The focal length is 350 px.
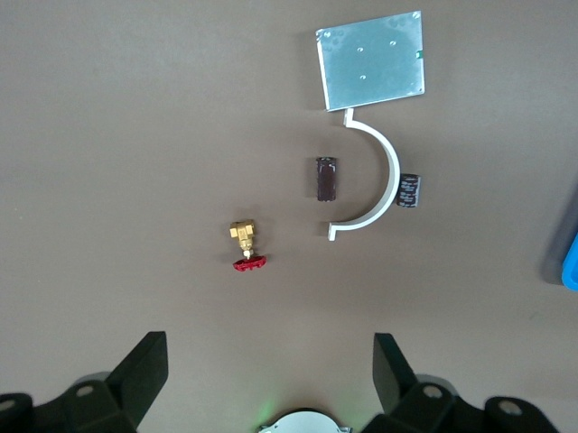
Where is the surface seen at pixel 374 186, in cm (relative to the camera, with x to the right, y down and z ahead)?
(12.7, -5.3, 54.1)

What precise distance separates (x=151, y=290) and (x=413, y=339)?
0.476 meters

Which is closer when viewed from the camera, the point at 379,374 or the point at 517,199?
the point at 379,374

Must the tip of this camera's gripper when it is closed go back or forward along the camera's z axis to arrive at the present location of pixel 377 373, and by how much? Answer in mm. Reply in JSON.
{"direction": "back", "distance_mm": 25}

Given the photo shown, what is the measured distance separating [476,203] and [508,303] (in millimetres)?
213

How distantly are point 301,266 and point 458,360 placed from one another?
1.211 feet

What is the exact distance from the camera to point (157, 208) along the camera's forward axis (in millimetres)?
539

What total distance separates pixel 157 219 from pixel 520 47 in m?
0.581

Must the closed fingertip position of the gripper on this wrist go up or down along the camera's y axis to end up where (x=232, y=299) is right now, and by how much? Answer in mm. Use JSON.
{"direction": "down", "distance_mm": 73}

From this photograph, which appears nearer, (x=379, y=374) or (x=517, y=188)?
(x=379, y=374)

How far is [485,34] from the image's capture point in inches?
18.59

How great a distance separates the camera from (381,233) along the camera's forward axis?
0.569 metres

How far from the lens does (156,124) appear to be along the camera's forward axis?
0.496 metres

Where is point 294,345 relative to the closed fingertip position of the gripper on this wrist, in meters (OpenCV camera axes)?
(0.016, 0.168, 0.475)

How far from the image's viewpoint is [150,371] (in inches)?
5.28

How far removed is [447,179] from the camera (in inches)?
21.34

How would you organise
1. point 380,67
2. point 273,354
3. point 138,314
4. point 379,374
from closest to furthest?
point 379,374 < point 380,67 < point 138,314 < point 273,354

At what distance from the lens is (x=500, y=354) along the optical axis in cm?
66.6

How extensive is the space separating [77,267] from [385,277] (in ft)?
1.675

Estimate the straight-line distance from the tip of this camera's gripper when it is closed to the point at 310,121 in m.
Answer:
0.398

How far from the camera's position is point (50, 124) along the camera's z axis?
0.489 m

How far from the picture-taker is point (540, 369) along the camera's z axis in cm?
68.3

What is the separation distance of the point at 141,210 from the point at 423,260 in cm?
46.4

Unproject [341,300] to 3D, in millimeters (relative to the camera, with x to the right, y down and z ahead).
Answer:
(87, 140, 609)

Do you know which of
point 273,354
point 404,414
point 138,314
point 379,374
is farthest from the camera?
point 273,354

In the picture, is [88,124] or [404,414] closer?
[404,414]

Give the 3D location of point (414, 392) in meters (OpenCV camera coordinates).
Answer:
(0.037, 0.053, 0.106)
